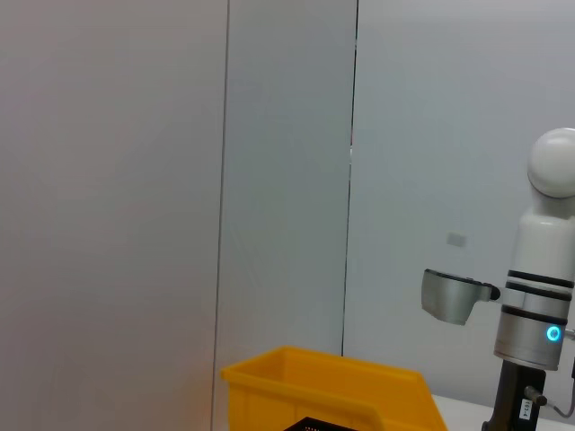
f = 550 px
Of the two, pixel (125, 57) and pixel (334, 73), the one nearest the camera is pixel (125, 57).
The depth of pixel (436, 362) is 979 millimeters.
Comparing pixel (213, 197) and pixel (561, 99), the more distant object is pixel (561, 99).
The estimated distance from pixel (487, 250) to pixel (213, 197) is 523 millimeters.
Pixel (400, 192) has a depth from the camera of 1014 millimeters.
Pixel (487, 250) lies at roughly 942 millimeters from the camera.
